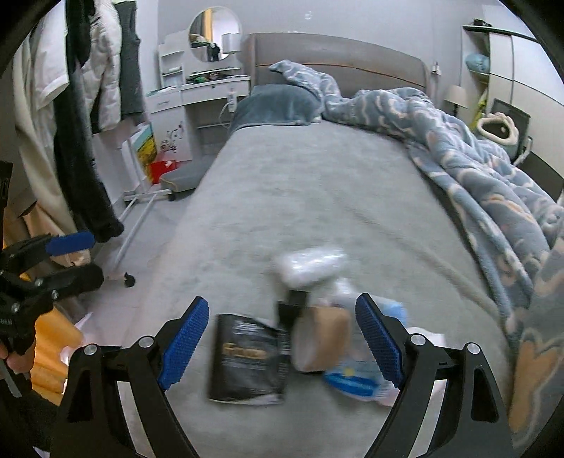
**Question:** Measure the straight-line distance from the black packet at [246, 363] to the brown tape roll at [323, 338]. (in cm) Just the number.
**Answer:** 6.3

**Question:** dist point [340, 90] to the crumpled plastic wrapper at [310, 264] in cm? Just the number.
**Answer:** 162.5

**Question:** So how far away from us is the crumpled plastic wrapper at [310, 264] in this picture in cm? Just the number.
**Answer:** 20.2

**Question:** Is the brown tape roll at [323, 338] nearer to the camera than point [132, 83], or the other way round?
**Answer:** brown tape roll at [323, 338]

**Question:** Figure out whether the black packet at [246, 363] or the grey bed at [300, 197] is nearer the camera.
**Answer:** black packet

